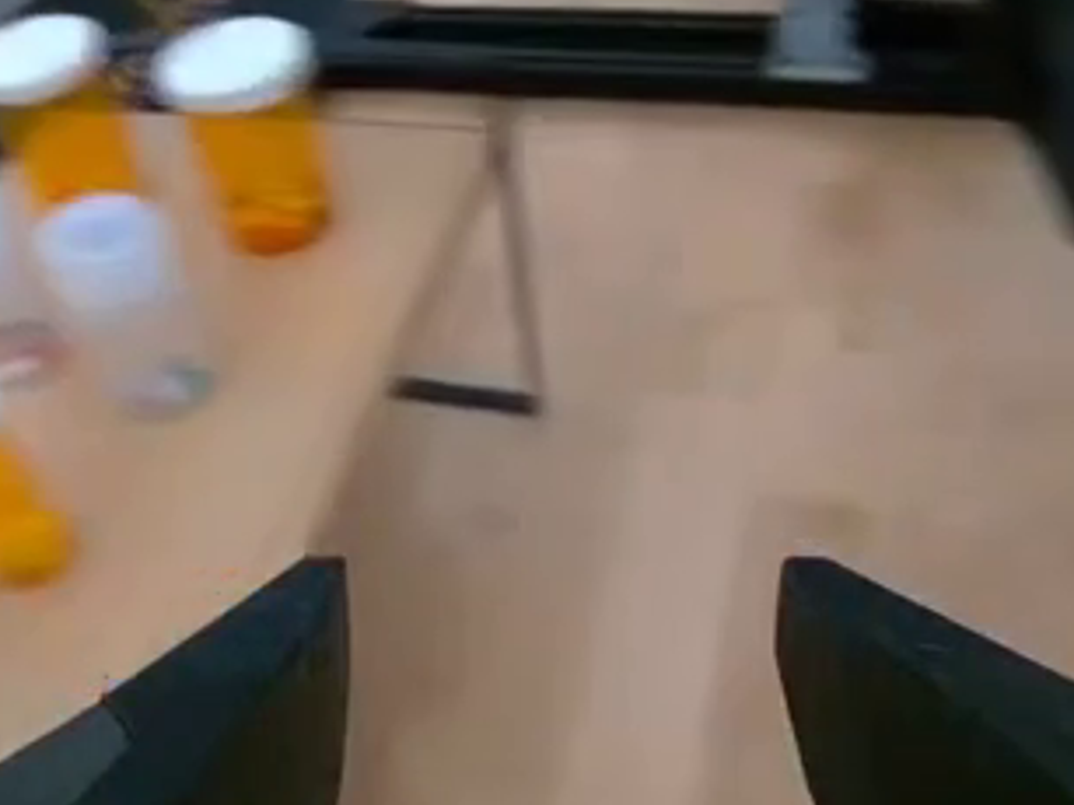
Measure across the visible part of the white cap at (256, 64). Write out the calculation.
True size ≈ 5.1 cm
Endpoints: (155, 64), (313, 64)
Size in the image = 313 - 155 = 158 px
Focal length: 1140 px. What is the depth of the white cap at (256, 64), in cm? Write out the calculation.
Depth = focal length · true size / size in the image = 1140 · 5.1 / 158 = 36.8 cm
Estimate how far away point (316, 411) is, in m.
0.333
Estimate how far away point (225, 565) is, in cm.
29.8
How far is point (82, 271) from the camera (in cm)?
30.5
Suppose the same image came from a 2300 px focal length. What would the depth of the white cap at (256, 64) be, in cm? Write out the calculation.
Depth = focal length · true size / size in the image = 2300 · 5.1 / 158 = 74.2 cm
